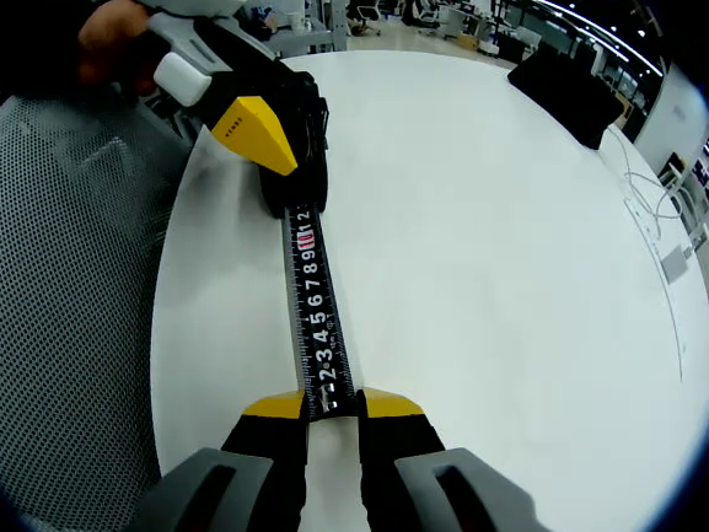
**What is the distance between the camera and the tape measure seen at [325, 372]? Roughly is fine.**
Its depth is about 0.12 meters.

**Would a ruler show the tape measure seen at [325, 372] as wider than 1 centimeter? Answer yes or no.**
yes

